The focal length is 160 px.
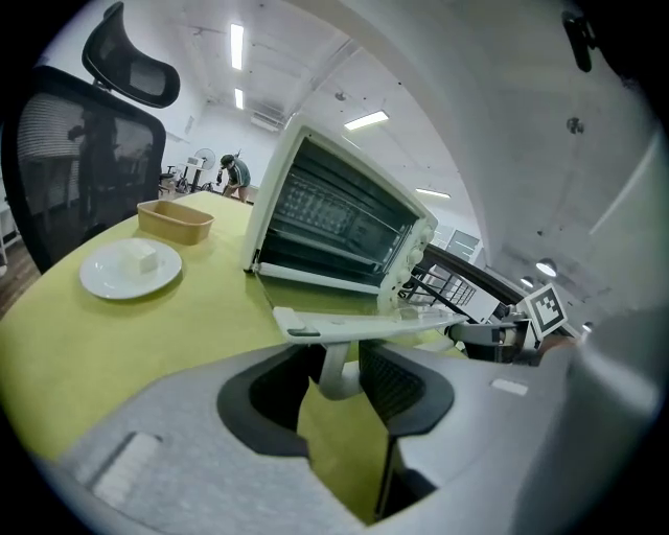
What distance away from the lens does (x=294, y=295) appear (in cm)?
27.3

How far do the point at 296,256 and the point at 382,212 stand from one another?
8.74 inches

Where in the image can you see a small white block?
[139, 257]

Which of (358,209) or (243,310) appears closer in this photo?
(243,310)

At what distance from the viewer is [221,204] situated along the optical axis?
2.040ft

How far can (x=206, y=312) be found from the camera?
15.4cm

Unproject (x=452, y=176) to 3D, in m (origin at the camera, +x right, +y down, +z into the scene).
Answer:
(2.993, -2.259, 3.113)

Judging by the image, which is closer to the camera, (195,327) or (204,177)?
(195,327)

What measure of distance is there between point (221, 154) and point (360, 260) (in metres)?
5.979

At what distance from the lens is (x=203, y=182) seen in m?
3.703

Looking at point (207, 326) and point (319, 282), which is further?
point (319, 282)

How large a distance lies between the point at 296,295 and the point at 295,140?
248mm

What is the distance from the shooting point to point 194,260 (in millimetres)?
221

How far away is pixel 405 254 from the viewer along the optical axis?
0.389 m

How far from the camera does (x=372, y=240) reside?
38.4 centimetres

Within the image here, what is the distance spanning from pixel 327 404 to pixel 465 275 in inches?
35.91

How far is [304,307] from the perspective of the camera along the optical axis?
0.255 metres

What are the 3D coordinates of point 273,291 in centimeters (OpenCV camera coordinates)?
(-10.3, 4.4, 25.7)
